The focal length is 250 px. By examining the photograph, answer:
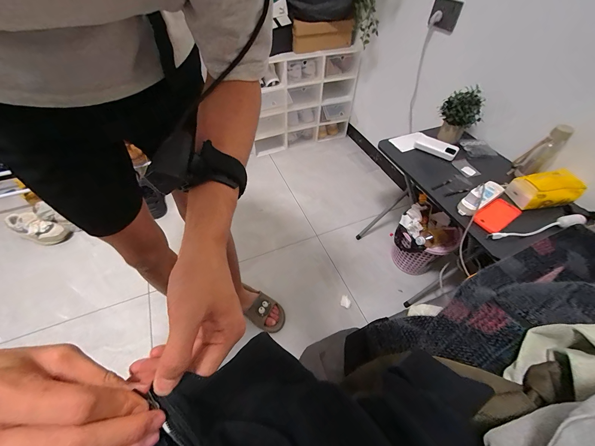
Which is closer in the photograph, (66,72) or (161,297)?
(66,72)

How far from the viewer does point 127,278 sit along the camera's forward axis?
111.0cm

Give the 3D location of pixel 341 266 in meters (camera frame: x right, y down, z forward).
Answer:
(0.205, 0.203, 1.194)

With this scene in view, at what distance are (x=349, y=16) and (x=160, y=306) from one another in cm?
168.6

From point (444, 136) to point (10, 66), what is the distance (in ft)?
3.763

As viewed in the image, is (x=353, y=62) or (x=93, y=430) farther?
(x=353, y=62)

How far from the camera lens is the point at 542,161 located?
0.815 metres

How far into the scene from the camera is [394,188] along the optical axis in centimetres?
152.2

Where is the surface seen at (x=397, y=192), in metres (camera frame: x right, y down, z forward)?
(0.586, -0.177, 1.485)

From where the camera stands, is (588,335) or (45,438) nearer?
(45,438)

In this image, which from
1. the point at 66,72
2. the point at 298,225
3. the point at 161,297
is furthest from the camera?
the point at 298,225

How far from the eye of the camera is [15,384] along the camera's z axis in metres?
0.141

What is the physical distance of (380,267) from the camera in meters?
1.198

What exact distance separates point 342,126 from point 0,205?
222.5 centimetres

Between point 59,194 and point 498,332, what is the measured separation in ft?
2.489

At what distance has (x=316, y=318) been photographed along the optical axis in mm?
1081

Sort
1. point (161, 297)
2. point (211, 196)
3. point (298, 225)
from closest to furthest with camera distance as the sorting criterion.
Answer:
point (211, 196) < point (161, 297) < point (298, 225)

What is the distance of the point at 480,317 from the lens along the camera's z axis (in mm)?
406

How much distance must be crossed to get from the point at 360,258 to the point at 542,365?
876mm

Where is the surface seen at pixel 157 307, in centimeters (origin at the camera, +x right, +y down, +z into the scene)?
(-58.7, 35.5, 106.7)

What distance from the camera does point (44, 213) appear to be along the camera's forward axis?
1232 millimetres

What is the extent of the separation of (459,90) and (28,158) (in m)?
1.165

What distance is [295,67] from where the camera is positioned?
59.04 inches
